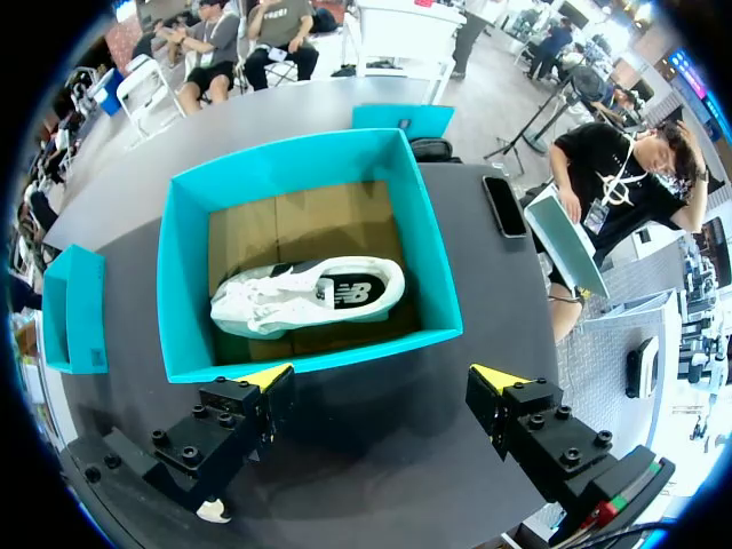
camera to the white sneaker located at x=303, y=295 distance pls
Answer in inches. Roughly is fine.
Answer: 11
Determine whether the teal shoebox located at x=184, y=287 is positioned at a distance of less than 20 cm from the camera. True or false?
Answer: false
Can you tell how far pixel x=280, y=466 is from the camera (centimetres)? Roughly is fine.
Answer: 31
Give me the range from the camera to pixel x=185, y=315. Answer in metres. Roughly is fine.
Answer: 0.26
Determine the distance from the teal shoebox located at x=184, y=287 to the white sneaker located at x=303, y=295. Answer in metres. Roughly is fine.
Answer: 0.20
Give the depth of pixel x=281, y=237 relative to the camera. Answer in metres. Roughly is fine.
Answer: 0.39
